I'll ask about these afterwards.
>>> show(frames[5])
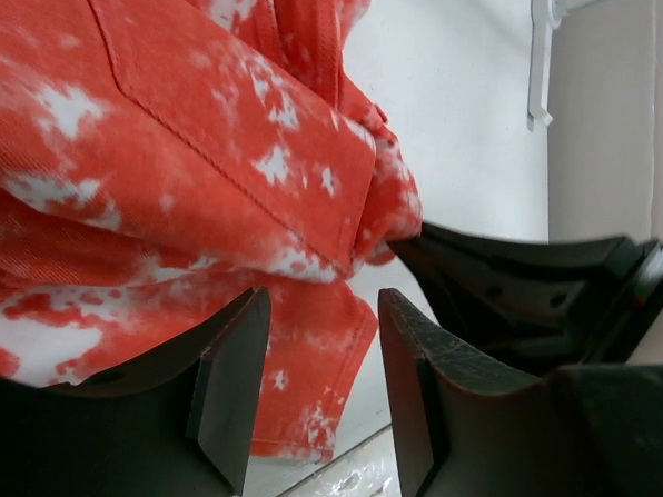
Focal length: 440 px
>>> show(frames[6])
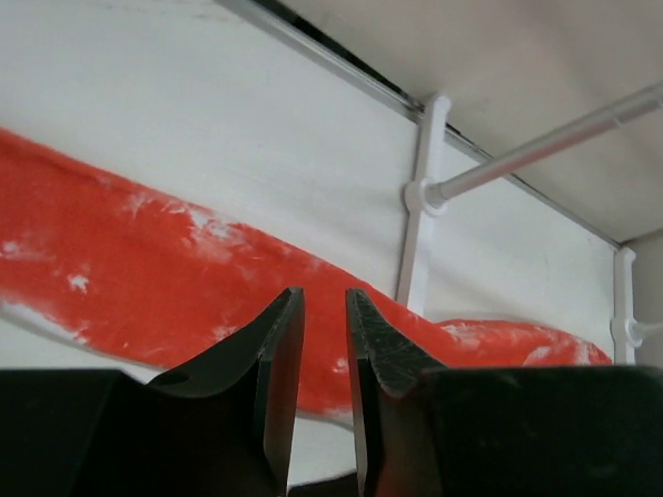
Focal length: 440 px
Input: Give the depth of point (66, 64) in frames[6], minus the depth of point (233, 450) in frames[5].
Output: 0.296 meters
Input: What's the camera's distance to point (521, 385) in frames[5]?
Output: roughly 0.068 meters
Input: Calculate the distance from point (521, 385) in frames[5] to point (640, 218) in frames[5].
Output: roughly 0.803 meters
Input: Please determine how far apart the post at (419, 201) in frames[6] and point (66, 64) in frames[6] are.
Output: roughly 0.409 meters
